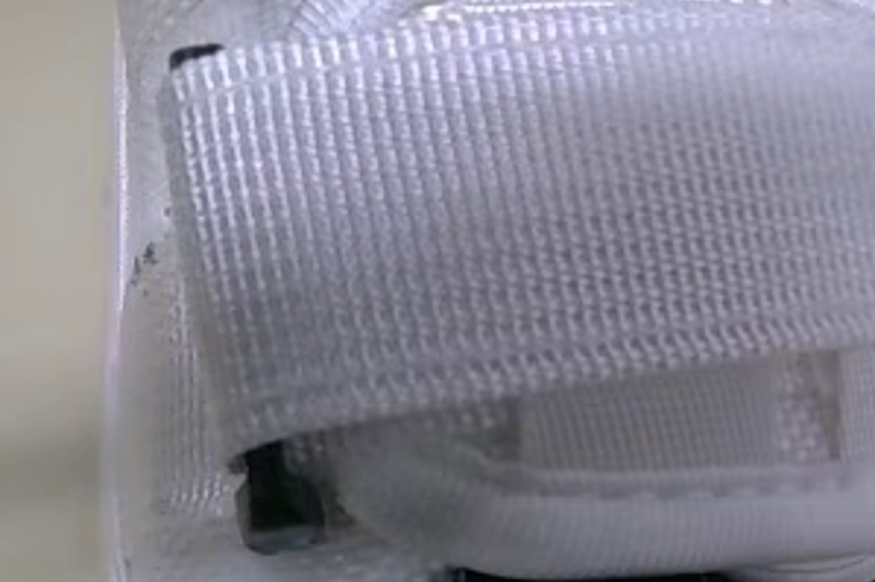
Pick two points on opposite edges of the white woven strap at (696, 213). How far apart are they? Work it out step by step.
True size ≈ 2.1 cm
Endpoints: (668, 17), (718, 364)
Size in the image = √((718 - 668)² + (364 - 17)²) = 351 px
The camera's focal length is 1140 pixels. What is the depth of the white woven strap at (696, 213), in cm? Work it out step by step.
Distance = focal length · true size / size in the image = 1140 · 2.1 / 351 = 6.8 cm
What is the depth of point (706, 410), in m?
0.069
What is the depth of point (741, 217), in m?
0.065
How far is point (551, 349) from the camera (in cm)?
6.3
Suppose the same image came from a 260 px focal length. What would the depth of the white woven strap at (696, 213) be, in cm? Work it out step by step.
Distance = focal length · true size / size in the image = 260 · 2.1 / 351 = 1.6 cm
